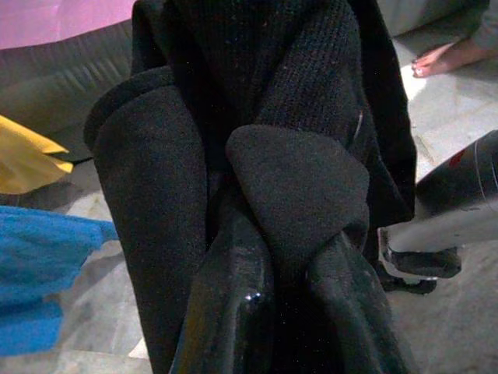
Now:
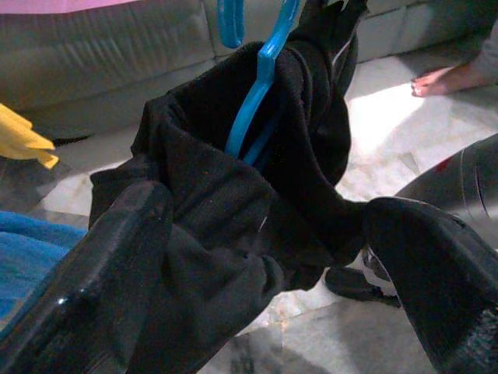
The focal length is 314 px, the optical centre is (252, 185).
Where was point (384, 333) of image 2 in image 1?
[411, 321]
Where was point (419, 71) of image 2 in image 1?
[419, 51]
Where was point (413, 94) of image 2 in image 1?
[415, 76]
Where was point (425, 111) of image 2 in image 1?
[429, 91]
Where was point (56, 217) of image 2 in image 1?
hidden
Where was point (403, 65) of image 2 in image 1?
[402, 47]
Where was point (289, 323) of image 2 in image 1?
hidden
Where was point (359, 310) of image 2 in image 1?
hidden
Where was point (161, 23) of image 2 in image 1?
hidden
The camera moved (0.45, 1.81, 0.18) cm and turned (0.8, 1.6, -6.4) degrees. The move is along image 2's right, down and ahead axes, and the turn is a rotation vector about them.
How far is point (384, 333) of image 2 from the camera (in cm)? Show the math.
Same point in image 1: (411, 321)
Lens distortion: small
Without the rotation = (411, 321) rotated by (-0.8, -1.6, 6.4) degrees = (385, 341)
Shift in y = 341 - 333 = 8 px, too small to triangulate
Depth by eye ≈ 67.1 cm
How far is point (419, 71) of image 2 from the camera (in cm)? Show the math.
Same point in image 1: (419, 51)
Lens distortion: small
Without the rotation = (419, 51) rotated by (-0.8, -1.6, 6.4) degrees = (420, 77)
Shift in y = 77 - 71 = 6 px, too small to triangulate
Depth by eye ≈ 102.0 cm
